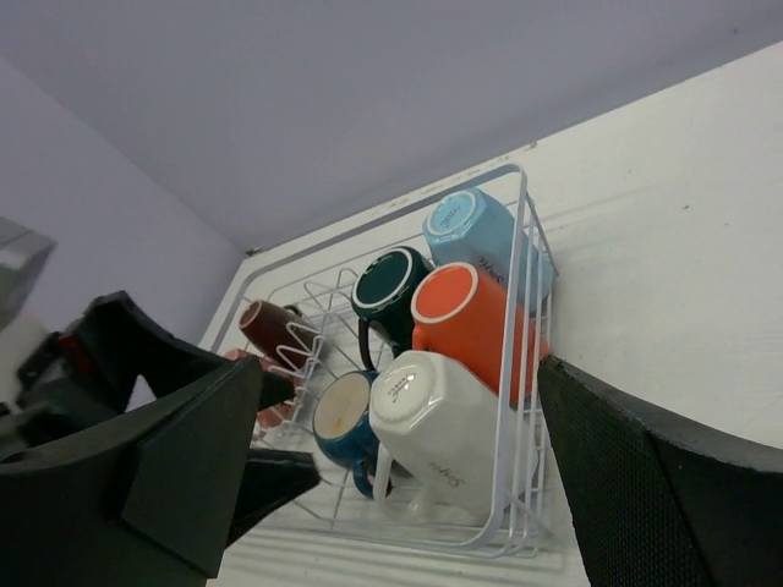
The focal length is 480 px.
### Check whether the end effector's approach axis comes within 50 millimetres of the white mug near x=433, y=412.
Nope.

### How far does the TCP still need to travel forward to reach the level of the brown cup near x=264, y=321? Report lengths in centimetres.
25.8 centimetres.

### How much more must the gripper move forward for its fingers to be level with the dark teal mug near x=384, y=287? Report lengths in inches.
About 8.0 inches along the axis.

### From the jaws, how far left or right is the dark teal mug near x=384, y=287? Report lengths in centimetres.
1.4 centimetres left to line up with the dark teal mug near x=384, y=287.

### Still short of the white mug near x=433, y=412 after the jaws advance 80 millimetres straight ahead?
Nope.

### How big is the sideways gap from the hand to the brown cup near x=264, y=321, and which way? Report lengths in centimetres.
From here, 15.8 centimetres left.

